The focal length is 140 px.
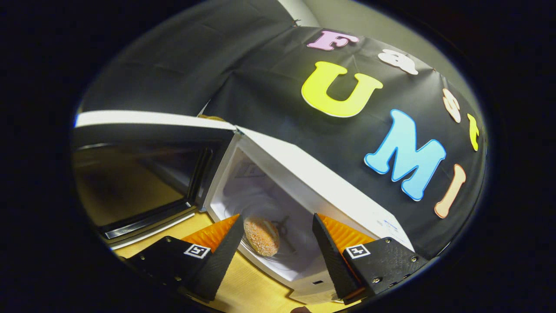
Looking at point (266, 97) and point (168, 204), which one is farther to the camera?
point (266, 97)

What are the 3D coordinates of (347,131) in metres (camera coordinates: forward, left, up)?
(0.489, -0.270, 0.126)

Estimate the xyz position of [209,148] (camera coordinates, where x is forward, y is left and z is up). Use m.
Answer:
(0.192, 0.104, 0.020)

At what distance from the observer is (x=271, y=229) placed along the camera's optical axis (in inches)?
10.24

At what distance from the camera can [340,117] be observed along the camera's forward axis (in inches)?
19.75

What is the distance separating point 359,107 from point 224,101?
670 mm

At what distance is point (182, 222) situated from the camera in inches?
8.53

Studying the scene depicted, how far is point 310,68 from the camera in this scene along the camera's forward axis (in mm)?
538

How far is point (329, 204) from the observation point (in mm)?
137

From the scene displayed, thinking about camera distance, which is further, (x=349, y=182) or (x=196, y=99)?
(x=196, y=99)

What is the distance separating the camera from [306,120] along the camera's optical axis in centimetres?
56.1

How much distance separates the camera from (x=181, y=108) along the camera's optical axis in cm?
61.2

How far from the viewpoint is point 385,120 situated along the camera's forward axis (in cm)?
41.5

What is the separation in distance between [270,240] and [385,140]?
20.97 inches

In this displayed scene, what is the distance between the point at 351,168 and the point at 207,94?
846 mm

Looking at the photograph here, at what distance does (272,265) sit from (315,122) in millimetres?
559

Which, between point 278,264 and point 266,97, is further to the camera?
point 266,97

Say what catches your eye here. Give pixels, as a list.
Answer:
- microwave door (143, 174)
